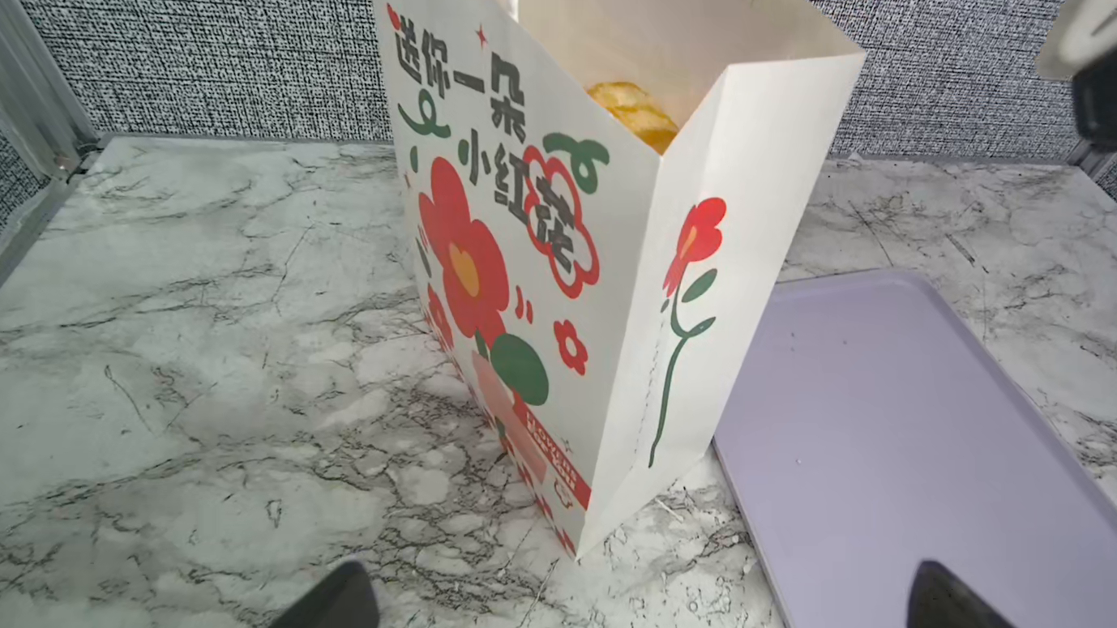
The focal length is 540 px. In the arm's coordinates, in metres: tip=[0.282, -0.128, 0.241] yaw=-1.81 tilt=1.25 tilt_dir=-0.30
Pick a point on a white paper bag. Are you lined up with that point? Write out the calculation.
White paper bag: at (598, 254)
Spot straight below the gripper: below the image
Offset right in the image ≈ -0.007 m
Offset up in the image ≈ 0.101 m
Image right, in the arm's axes = (cos(yaw), sin(yaw)) = (cos(-1.81), sin(-1.81)) = (-0.237, -0.972)
Image up, in the arm's axes = (-sin(yaw), cos(yaw)) = (0.972, -0.237)
Move = offset right × image right + offset up × image up = -0.007 × (-0.237, -0.972) + 0.101 × (0.972, -0.237) = (0.100, -0.017) m
New position = tip + move = (0.282, -0.128) + (0.100, -0.017) = (0.382, -0.145) m
Distance to move = √(0.100² + (-0.017)²) = 0.101 m
Lined up (within 0.02 m)? 0.101 ≥ 0.02, so no
